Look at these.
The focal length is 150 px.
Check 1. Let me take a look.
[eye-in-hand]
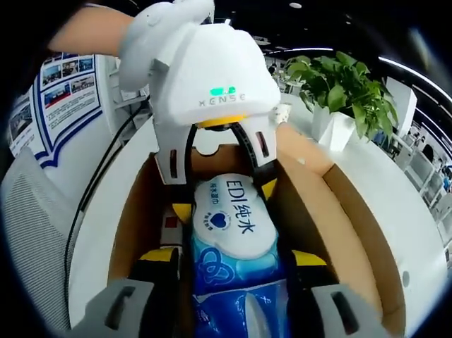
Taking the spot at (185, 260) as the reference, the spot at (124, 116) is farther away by 164.8 cm.
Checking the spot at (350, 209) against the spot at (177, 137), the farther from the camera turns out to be the spot at (350, 209).
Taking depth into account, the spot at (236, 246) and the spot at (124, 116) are 268.6 cm apart.
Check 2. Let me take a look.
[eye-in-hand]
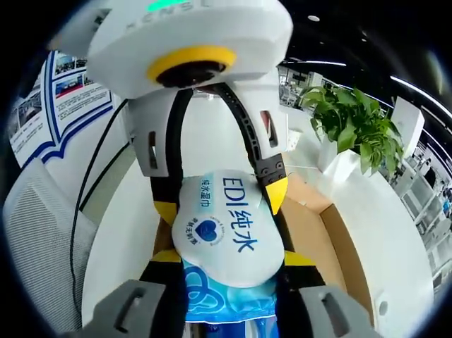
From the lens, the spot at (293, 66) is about 422.5 cm away.
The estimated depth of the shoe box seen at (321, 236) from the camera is 22.1 cm.
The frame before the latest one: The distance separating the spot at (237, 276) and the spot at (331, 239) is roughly 8.4 cm.
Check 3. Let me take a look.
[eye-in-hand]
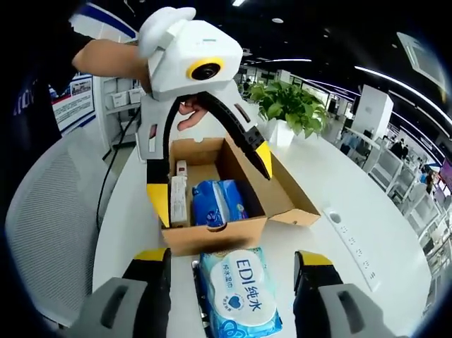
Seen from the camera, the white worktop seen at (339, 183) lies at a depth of 48.3 cm.
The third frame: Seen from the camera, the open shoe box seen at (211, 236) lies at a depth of 20.3 cm.
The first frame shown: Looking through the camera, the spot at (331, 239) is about 9.8 cm away.
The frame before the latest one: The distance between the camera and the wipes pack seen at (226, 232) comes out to 9.1 cm.
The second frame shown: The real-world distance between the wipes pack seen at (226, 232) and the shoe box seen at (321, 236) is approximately 21.9 cm.
